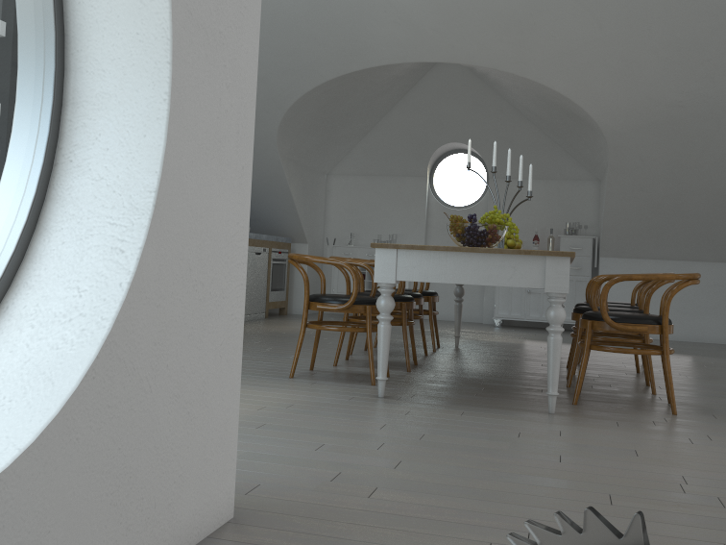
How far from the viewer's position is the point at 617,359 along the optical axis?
7.30 metres

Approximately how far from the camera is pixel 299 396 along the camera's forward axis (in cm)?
434

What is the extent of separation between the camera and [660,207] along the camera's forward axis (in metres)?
9.19

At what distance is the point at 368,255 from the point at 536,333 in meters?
2.29

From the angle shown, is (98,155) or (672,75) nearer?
(98,155)

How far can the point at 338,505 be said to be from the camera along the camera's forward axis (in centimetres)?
245

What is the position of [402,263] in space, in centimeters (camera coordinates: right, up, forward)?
(20, 5, 440)

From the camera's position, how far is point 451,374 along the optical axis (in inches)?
221

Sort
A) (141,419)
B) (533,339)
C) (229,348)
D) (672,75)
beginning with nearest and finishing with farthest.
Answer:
(141,419) → (229,348) → (672,75) → (533,339)

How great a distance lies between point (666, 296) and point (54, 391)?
3.68 m

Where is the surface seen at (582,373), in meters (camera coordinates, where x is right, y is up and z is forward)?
(1.16, -0.53, 4.60)

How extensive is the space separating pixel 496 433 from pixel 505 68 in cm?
515

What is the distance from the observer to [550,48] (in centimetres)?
775

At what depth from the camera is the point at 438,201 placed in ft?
37.3

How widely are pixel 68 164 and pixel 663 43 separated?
681 cm

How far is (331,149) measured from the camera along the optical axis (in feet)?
35.1

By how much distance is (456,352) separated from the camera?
7.10 metres

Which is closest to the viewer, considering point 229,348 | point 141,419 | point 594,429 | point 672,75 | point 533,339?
point 141,419

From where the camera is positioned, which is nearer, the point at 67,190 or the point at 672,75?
the point at 67,190

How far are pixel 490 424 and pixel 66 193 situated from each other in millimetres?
2554

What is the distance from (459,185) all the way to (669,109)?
1507 inches

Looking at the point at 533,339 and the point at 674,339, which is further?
the point at 674,339

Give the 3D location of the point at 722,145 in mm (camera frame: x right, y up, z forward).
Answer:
(3471, 1229, 8349)
